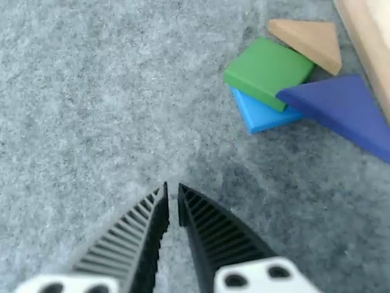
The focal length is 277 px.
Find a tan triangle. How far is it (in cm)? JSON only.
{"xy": [311, 40], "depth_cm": 13.6}
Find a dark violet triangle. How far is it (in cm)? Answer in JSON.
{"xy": [341, 107], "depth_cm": 12.0}
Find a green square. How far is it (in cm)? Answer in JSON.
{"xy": [268, 73], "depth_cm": 13.5}
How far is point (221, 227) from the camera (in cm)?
9.4
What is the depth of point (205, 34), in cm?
16.0
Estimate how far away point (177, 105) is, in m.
0.153
